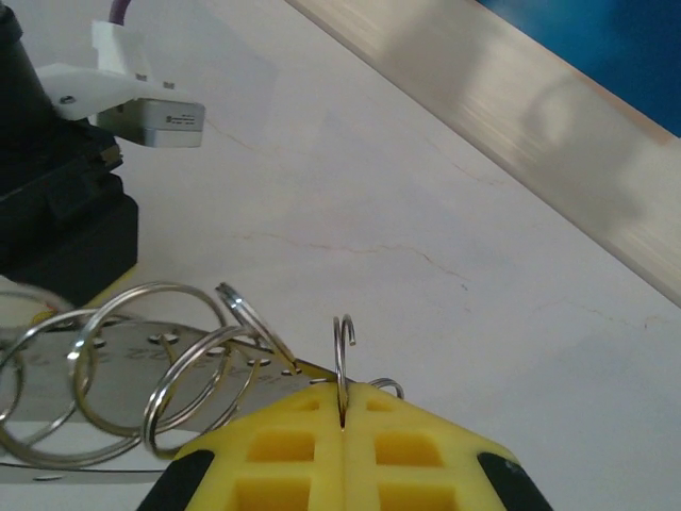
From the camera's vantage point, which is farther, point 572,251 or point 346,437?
point 572,251

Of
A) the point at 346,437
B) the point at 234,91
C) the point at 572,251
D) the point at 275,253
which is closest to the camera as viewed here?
the point at 346,437

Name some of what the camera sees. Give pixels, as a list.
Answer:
- flat metal plate (117, 347)
- keyring (342, 357)

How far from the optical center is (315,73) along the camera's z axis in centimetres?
51.4

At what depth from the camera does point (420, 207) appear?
419 mm

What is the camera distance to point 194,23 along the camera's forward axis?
490 mm

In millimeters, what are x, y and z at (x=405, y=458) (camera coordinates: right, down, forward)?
(11, 34, 70)

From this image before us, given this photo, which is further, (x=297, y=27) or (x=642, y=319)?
(x=297, y=27)

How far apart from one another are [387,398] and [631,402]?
37.5 centimetres

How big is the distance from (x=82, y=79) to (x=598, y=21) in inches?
19.53

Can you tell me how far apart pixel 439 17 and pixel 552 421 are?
484mm

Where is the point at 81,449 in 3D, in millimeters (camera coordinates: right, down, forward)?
(-126, 95, 203)

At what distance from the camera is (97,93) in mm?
181

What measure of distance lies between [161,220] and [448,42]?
0.439 metres

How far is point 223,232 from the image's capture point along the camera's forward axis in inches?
12.39

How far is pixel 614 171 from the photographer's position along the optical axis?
48.6 cm

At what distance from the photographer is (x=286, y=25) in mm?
574

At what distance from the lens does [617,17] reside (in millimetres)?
429
